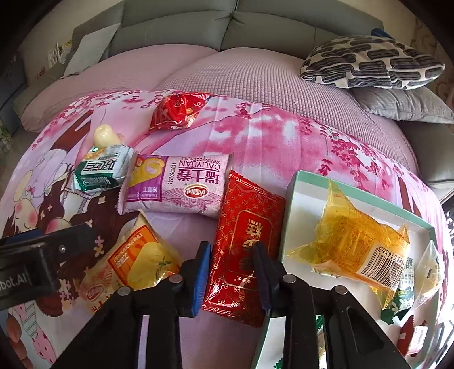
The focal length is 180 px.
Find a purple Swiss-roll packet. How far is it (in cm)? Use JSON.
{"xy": [181, 184], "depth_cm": 13.4}
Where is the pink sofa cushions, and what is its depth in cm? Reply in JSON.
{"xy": [241, 74], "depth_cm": 31.2}
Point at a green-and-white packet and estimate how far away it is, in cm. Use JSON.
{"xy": [102, 170], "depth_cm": 13.6}
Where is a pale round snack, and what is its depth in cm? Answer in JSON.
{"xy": [106, 136], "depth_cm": 16.1}
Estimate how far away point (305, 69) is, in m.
0.311
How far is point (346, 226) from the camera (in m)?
0.090
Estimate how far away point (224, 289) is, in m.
0.106
